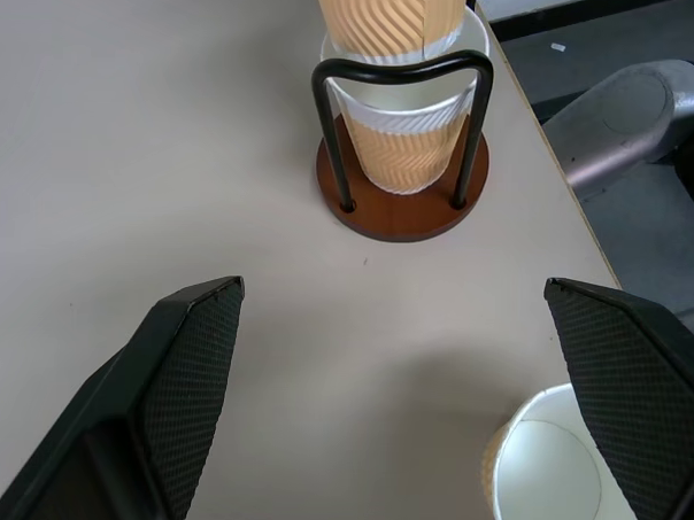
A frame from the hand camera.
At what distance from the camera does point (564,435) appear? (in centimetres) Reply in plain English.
Point (564,435) sits about 21.8 centimeters away.
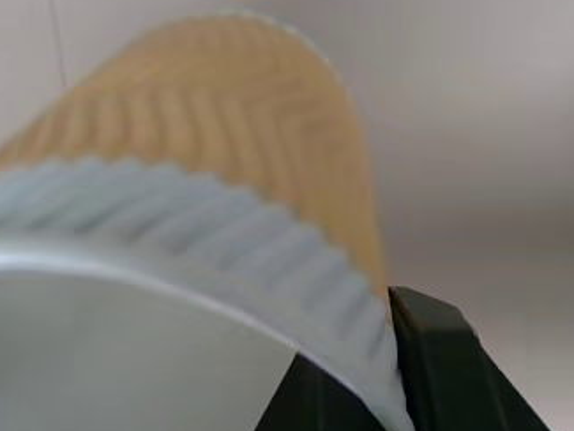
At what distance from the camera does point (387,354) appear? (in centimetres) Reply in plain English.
Point (387,354) sits about 6.7 centimeters away.
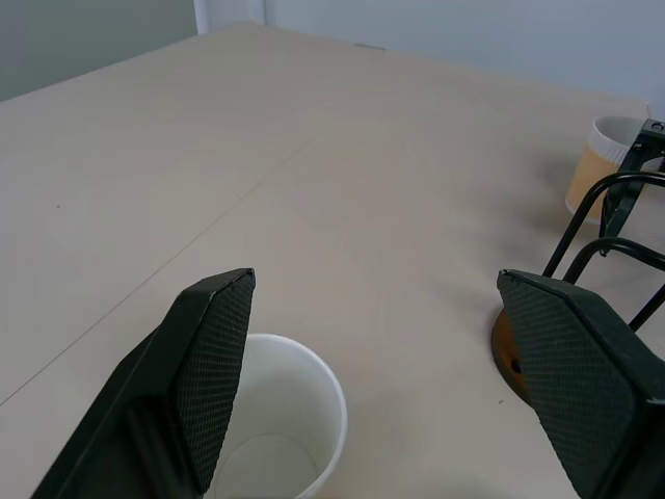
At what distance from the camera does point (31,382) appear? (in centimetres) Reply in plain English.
Point (31,382) sits about 26.2 centimeters away.
